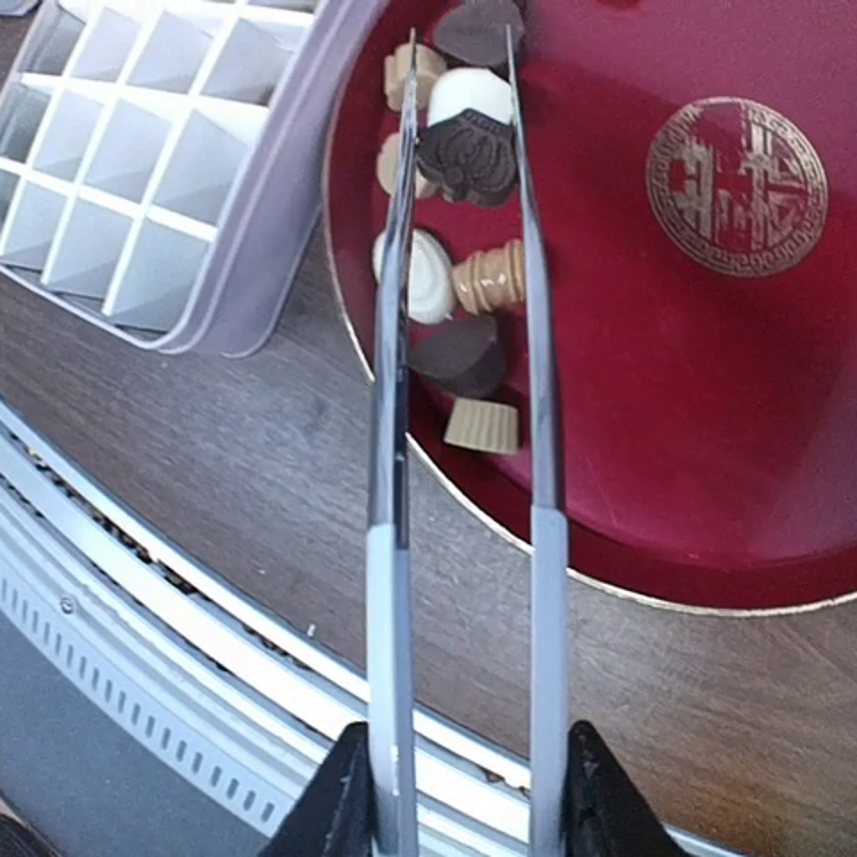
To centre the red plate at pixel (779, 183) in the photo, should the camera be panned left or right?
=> Right.
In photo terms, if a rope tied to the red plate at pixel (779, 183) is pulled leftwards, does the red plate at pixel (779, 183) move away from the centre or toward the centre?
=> Toward the centre.
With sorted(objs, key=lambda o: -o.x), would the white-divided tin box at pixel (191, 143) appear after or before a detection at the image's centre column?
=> After.
